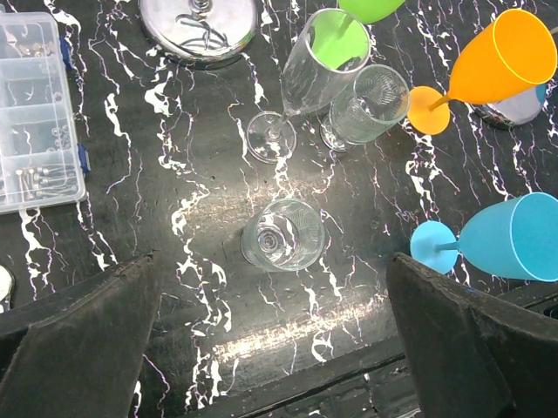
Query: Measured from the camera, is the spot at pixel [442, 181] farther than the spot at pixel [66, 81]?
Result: Yes.
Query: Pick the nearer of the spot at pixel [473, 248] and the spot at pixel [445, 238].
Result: The spot at pixel [473, 248].
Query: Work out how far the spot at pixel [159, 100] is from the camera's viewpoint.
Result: About 17.7 inches.
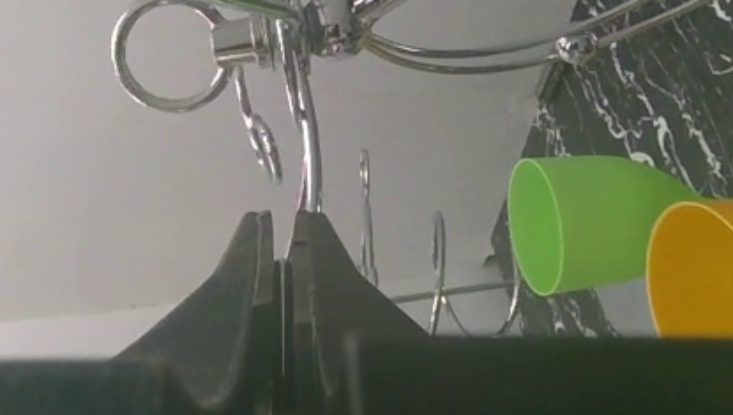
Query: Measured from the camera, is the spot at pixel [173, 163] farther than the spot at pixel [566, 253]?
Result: Yes.
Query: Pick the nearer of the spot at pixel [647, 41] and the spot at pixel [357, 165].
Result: The spot at pixel [647, 41].
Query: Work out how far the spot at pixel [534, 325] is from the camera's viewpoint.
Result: About 38.1 inches.
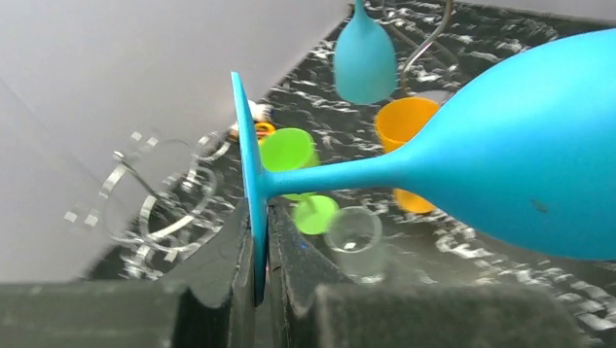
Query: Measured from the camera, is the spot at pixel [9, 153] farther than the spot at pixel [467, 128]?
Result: Yes.
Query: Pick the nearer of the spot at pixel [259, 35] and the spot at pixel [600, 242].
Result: The spot at pixel [600, 242].
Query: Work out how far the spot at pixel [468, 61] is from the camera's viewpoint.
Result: About 32.3 inches.
